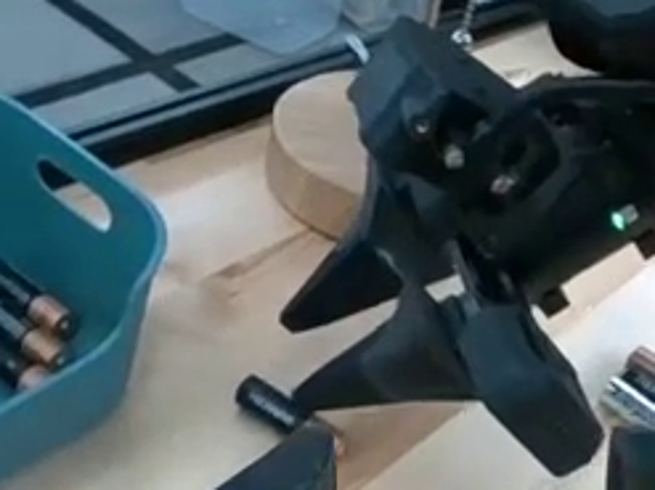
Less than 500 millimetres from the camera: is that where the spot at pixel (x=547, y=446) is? yes
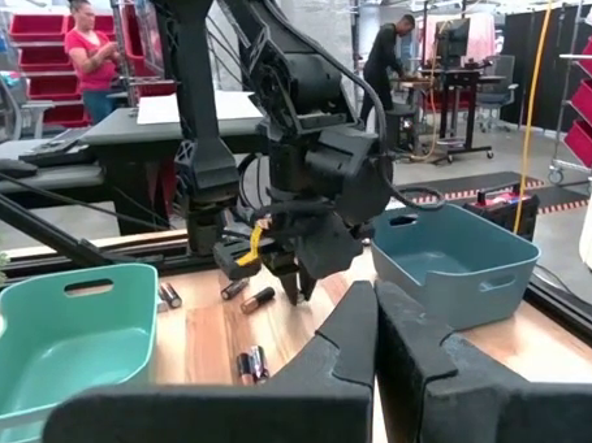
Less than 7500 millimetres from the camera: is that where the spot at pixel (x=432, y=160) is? yes
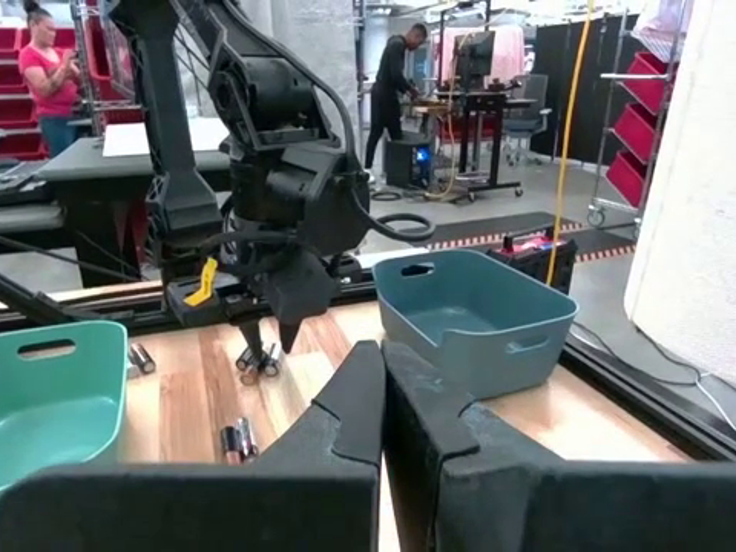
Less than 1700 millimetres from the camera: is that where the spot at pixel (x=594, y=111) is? no
